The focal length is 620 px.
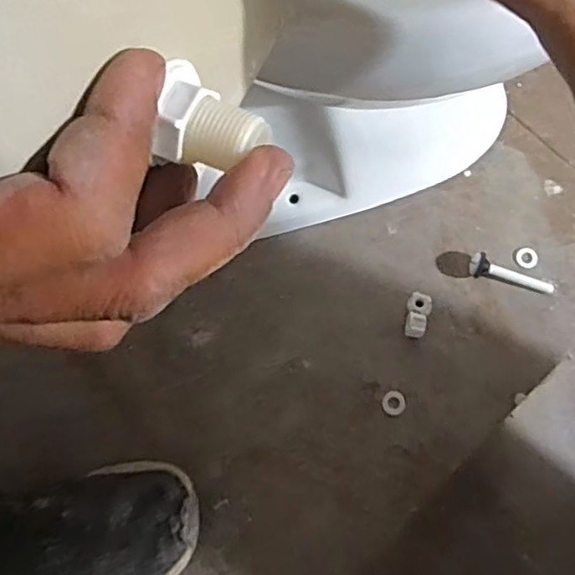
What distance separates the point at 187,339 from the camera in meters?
0.644

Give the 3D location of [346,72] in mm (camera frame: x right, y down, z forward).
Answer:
(33, -119, 326)

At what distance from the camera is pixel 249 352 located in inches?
24.47

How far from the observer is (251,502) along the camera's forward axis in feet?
1.935

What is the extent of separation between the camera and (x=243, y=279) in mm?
643

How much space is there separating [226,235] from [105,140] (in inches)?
1.75

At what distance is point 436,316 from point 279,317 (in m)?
0.154

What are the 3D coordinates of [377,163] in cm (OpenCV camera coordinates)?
(9.3, -12.7, 60.9)

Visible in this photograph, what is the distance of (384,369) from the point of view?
590 millimetres

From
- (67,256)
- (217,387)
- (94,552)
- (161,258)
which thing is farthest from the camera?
(217,387)

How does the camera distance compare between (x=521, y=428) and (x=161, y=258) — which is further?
(x=521, y=428)

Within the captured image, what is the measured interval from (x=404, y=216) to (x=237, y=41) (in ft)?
1.396

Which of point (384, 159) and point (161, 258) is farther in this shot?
point (384, 159)

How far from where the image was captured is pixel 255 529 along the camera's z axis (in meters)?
0.583

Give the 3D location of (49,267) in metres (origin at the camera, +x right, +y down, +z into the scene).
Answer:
(-0.051, -0.006, 0.148)

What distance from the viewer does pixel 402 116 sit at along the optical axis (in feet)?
1.968

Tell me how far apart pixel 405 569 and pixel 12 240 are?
0.594 m

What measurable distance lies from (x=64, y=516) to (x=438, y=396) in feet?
1.075

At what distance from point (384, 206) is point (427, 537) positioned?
1.094 ft

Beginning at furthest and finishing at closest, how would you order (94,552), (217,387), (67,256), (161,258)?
(217,387), (94,552), (161,258), (67,256)

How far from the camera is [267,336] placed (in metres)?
0.622

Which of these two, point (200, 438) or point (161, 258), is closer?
point (161, 258)

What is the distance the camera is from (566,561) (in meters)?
0.601
